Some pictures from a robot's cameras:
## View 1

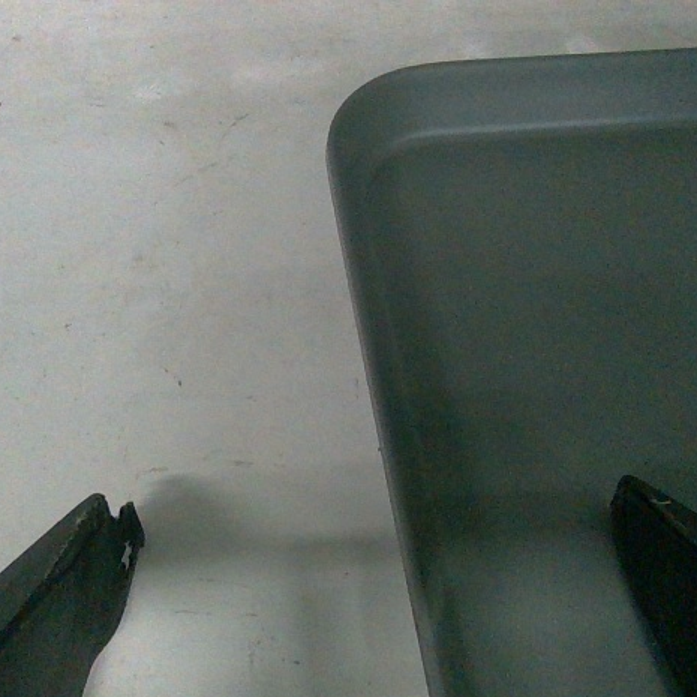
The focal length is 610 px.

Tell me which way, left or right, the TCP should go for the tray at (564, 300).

right

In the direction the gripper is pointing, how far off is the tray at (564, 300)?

0.046 m

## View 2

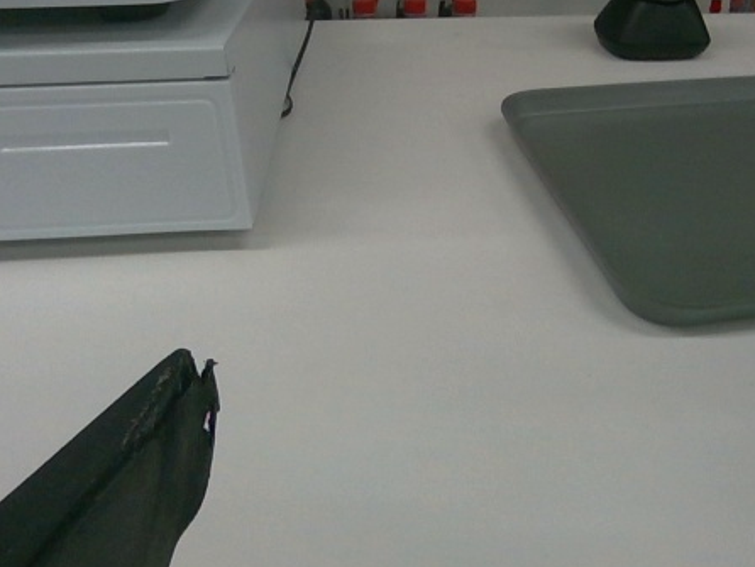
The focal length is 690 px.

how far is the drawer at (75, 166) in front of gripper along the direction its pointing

0.219 m

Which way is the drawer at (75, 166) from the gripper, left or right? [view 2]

left

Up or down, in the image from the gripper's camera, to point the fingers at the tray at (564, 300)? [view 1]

up

